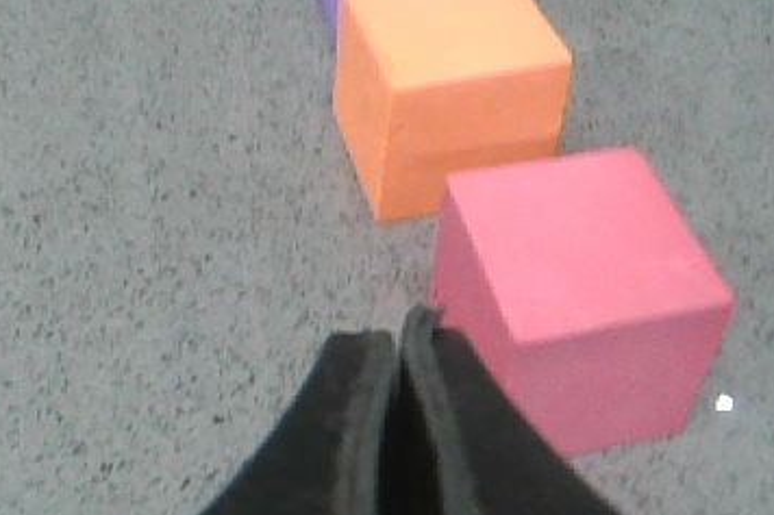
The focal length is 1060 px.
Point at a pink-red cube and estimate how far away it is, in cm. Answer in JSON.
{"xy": [577, 292], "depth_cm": 26.3}
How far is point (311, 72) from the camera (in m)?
0.415
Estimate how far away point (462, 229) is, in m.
0.283
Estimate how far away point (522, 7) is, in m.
0.351
